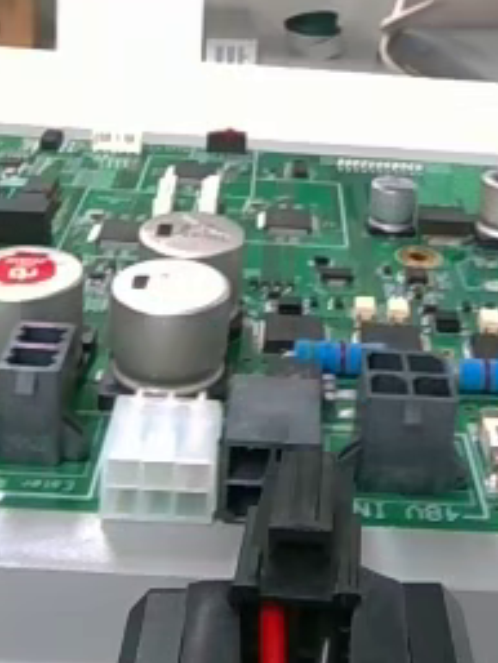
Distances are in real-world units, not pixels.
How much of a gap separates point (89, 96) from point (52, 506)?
651mm

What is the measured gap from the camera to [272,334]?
182 millimetres

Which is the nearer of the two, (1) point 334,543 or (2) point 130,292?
(1) point 334,543

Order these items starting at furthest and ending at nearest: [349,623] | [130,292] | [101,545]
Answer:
[130,292], [101,545], [349,623]

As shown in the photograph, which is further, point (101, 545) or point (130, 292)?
point (130, 292)

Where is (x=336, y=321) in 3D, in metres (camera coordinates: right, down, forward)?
(0.016, -0.002, 0.190)

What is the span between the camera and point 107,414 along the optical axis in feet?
0.534

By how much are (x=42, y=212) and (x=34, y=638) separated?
9.3 centimetres

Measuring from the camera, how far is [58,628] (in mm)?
141

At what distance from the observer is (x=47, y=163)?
0.822 feet

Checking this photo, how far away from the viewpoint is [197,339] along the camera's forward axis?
0.528 feet

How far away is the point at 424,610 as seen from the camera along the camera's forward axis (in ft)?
0.348

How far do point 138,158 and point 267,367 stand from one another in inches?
3.96

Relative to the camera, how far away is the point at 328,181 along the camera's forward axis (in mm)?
252

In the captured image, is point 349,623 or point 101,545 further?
point 101,545

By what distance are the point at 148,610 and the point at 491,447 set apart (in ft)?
0.217

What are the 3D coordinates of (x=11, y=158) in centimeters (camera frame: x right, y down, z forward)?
(-5.8, -4.3, 24.8)

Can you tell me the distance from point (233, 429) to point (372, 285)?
0.073 metres

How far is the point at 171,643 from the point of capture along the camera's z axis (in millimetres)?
102

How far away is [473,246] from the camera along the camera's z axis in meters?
0.224

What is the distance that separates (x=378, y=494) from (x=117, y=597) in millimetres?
38

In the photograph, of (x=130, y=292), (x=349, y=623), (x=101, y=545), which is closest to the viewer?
(x=349, y=623)

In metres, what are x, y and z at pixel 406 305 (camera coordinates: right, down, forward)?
(0.030, -0.005, 0.191)
